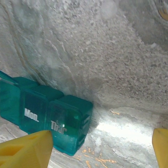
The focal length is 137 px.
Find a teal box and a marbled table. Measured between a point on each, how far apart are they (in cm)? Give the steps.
Teal box: pixel (45, 112), depth ≈ 10.2 cm
Marbled table: pixel (135, 70), depth ≈ 9.6 cm
Gap in the image plane ≈ 7.3 cm
Depth gap = 10.2 - 9.6 = 0.6 cm
Total distance = √(gap in the image plane² + depth gap²) = √(7.3² + 0.6²) = 7.3 cm
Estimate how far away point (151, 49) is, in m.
0.090
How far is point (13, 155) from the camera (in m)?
0.061
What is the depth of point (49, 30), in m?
0.115
